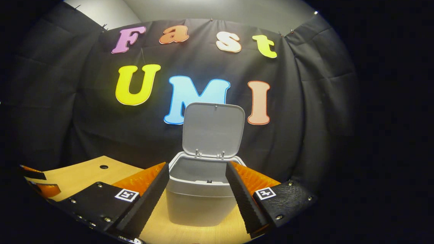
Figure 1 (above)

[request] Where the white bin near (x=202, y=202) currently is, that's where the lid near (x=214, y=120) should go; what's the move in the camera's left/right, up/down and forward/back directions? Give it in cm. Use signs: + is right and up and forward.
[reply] (-4.2, -20.8, -19.2)
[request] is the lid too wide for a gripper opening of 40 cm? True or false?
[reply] False
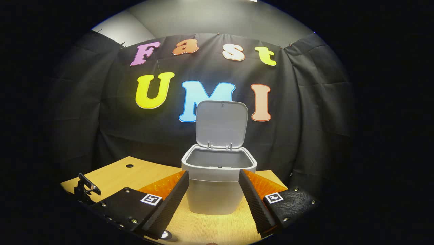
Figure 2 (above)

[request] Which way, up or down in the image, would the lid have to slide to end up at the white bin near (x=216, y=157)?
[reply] down
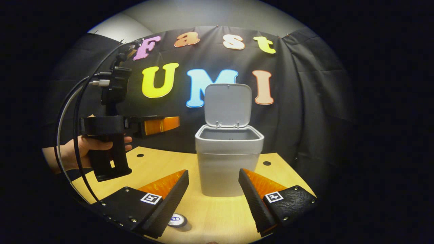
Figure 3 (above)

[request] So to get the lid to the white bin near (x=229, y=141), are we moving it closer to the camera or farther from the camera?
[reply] closer
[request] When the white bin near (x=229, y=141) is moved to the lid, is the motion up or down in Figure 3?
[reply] up
